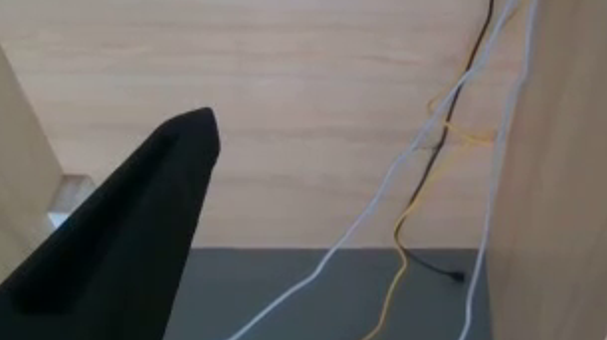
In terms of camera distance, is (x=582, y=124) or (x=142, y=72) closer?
(x=582, y=124)

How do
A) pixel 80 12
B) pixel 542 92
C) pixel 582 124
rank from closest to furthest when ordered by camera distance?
pixel 582 124 < pixel 542 92 < pixel 80 12

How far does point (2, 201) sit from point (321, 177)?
474 millimetres

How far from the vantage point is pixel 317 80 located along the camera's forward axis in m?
0.999

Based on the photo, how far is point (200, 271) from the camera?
132.4 cm

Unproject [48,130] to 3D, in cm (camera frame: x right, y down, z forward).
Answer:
(-39.9, -6.4, 115.0)

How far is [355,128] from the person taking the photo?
41.63 inches

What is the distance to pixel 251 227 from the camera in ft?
4.211

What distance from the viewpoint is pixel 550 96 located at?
2.510 ft

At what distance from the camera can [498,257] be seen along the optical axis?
1087mm

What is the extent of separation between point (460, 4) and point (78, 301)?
845 mm

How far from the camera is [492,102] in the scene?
97.3cm

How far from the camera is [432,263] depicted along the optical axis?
4.099 ft

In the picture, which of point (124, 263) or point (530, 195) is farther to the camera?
point (530, 195)

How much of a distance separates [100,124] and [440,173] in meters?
0.557

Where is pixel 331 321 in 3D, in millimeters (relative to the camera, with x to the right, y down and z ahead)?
(56, 276, 1214)

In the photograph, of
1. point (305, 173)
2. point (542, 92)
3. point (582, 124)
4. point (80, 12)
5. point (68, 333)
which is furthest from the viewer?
point (305, 173)

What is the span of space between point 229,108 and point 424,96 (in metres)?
0.307

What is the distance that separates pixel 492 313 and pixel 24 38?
2.834 feet

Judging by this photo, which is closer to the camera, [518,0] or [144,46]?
[518,0]

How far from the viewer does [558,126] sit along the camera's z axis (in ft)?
2.407

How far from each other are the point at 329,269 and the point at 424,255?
185 mm

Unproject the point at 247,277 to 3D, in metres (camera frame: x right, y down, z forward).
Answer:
(-0.098, 0.204, 1.292)
